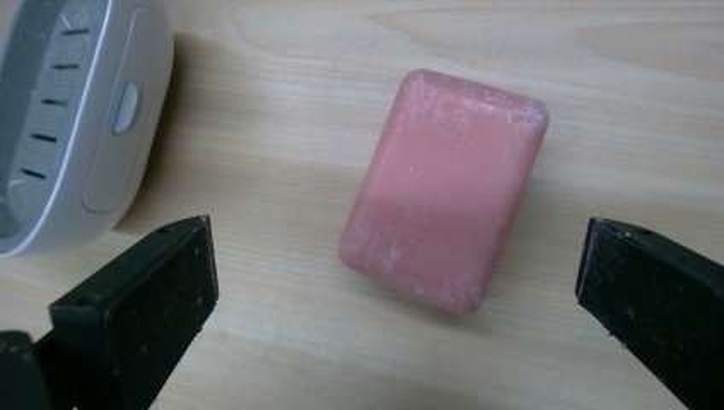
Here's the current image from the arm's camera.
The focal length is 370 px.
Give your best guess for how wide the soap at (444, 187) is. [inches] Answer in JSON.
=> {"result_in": 2.0}
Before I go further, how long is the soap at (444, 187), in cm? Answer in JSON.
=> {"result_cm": 7.4}
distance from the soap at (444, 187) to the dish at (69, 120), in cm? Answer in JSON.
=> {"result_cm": 13.2}
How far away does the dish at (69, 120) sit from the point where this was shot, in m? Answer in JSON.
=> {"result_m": 0.129}
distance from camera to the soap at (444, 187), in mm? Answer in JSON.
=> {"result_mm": 122}
